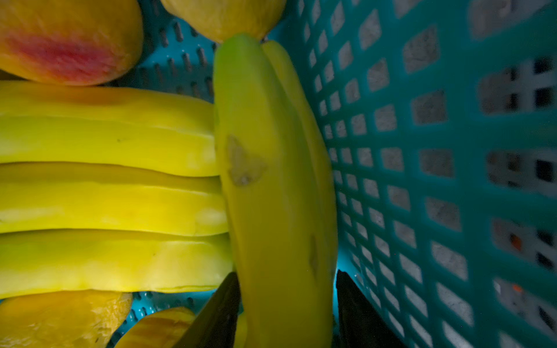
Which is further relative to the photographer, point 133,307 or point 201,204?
point 133,307

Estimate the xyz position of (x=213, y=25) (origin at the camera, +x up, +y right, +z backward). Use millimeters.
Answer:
(53, -28, -76)

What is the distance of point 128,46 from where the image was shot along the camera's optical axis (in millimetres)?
86

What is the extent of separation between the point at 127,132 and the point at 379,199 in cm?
10.2

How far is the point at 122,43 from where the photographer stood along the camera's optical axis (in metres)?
0.082

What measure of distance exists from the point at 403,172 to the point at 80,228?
0.138 metres

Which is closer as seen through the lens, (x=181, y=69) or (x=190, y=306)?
(x=181, y=69)

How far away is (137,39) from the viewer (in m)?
0.091

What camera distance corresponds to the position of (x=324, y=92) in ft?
0.278

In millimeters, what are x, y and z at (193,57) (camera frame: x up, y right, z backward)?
(58, -51, -108)

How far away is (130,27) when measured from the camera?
3.35 inches

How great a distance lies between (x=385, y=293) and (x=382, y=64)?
0.262 feet

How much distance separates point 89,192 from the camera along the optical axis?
0.280 feet

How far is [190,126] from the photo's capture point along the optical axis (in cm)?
8.3

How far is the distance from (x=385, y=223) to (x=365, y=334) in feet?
0.106

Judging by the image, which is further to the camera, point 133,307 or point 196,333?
point 133,307

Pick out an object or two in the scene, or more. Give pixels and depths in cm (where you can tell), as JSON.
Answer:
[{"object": "teal basket", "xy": [422, 181], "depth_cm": 4.6}, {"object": "red-blushed fruit", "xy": [66, 42], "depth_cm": 6.9}, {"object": "greenish-yellow banana", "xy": [271, 181]}, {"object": "yellow fruit", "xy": [225, 15], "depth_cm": 7.2}]

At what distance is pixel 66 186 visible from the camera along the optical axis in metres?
0.085
